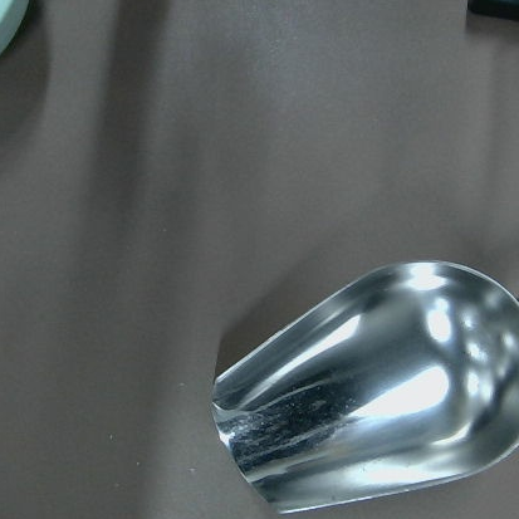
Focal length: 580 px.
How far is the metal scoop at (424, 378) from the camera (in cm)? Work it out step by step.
Actual size: about 9.7 cm
Edges: (401, 264), (445, 481)
Apparent size = sqrt((445 - 401)^2 + (481 - 264)^2) = 221 px
Depth = focal length * actual size / apparent size = 580 * 9.7 / 221 = 25.5 cm
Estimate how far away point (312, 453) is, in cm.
27.2
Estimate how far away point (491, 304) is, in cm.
24.9
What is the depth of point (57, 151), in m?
0.29
